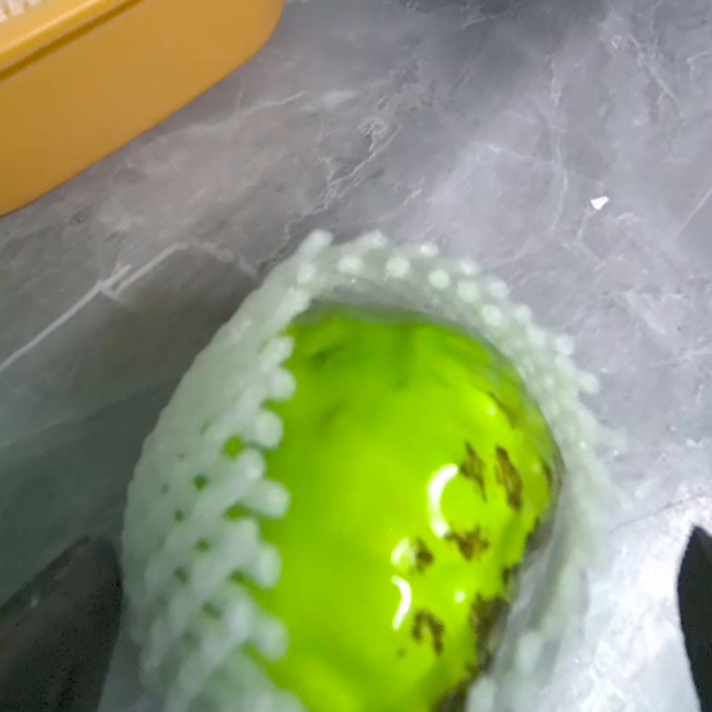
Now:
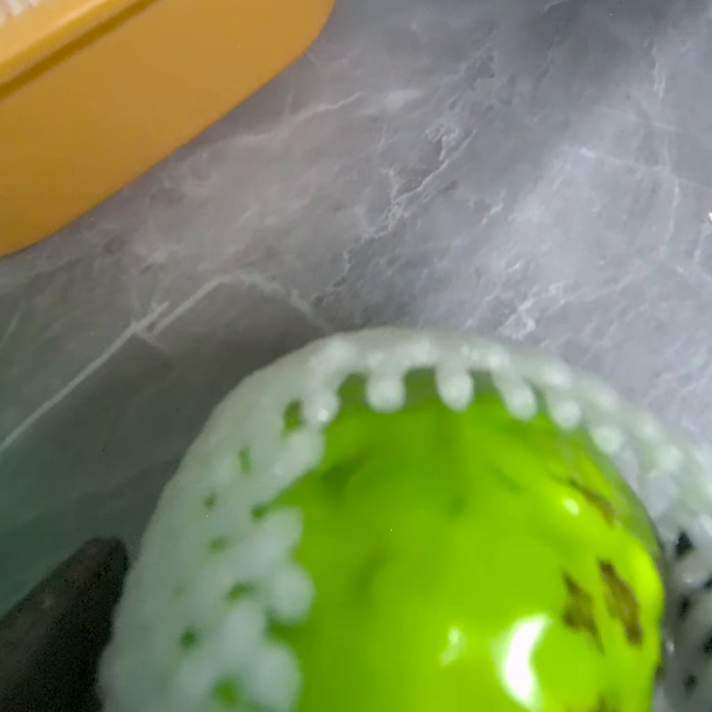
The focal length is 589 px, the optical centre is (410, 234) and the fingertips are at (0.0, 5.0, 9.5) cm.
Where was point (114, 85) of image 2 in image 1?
[89, 78]
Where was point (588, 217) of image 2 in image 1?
[493, 200]
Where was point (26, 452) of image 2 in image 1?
[2, 389]
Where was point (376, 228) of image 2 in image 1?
[314, 206]
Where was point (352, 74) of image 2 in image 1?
[296, 76]
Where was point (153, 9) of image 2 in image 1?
[125, 15]
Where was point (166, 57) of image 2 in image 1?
[136, 54]
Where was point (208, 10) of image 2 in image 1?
[173, 16]
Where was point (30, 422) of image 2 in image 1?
[5, 364]
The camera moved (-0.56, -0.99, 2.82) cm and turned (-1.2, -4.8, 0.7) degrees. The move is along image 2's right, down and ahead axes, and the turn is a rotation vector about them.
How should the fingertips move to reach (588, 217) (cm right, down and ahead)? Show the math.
In image 1: (493, 200)
Lens distortion: small
With the camera's turn undone = (493, 200) rotated by (1.2, 4.8, -0.7) degrees = (544, 186)
Shift in x = 544 − 588 = -44 px
Pixels from centre = 544 − 410 = 134 px
Depth = (focal length × move right − pixels from centre × move ahead) / shift = (589 × (-0.56) − 134 × 2.82) / (-44) = (-329.84 − 377.88) / (-44) = -707.72 / (-44) = 16.1 cm
Right of the camera = (x − centre x) × depth / focal length = (588 − 410) × 16.1 / 589 = 4.9 cm
Down from the camera = (y − centre y) × depth / focal length = (217 − 234) × 16.1 / 589 = -0.5 cm
Offset = (right, down, depth) − fingertips = (4.9, -0.5, 16.1) − (0.0, 5.0, 9.5) = (4.9, -5.5, 6.6) cm
Would closing now pinch that exact spot? no
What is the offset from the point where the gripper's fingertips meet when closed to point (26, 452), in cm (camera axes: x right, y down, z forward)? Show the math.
In image 1: (2, 389)
Lens distortion: small
With the camera's turn undone = (2, 389) rotated by (1.2, 4.8, -0.7) degrees = (75, 373)
Shift in y = 373 − 452 = -79 px
Pixels from centre = 373 − 234 = 139 px
Depth = (focal length × move down − pixels from centre × move ahead) / shift = (589 × (-0.99) − 139 × 2.82) / (-79) = (-583.11 − 391.98) / (-79) = -975.09 / (-79) = 12.3 cm
Right of the camera ≈ -8.0 cm
Down from the camera ≈ 4.2 cm
Offset = (right, down, depth) − fingertips = (-8.0, 4.2, 12.3) − (0.0, 5.0, 9.5) = (-8.0, -0.8, 2.8) cm
Would closing now pinch that exact spot? no
